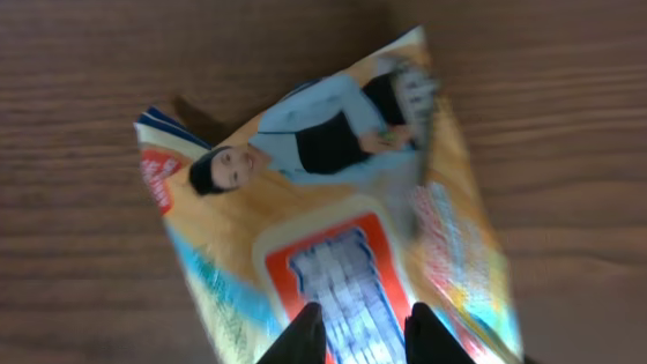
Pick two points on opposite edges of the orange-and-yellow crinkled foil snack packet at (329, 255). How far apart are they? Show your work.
Actual span ~ 11.7 cm
Endpoints: (194, 296), (482, 209)
Span in pixels = sqrt((482 - 194)**2 + (296 - 209)**2) = 301 px
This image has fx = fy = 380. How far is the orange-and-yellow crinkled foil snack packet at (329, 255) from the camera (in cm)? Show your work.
Depth = focal length * actual span / span in pixels = 380 * 11.7 / 301 = 14.8 cm
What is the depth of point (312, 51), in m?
0.19
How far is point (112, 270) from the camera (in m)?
0.17
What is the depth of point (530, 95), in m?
0.20
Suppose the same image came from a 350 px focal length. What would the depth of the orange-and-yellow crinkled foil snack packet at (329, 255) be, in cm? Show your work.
Depth = focal length * actual span / span in pixels = 350 * 11.7 / 301 = 13.6 cm
